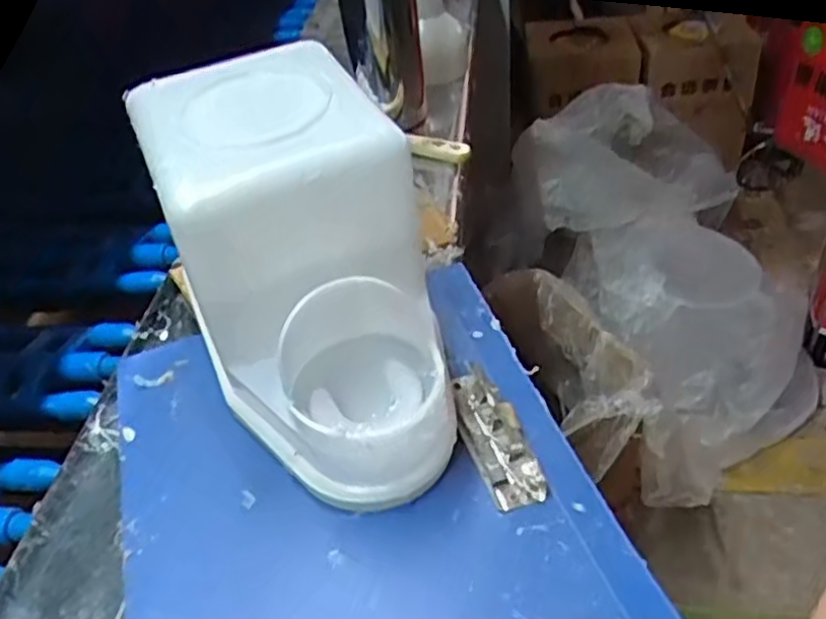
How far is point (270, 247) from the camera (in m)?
0.353
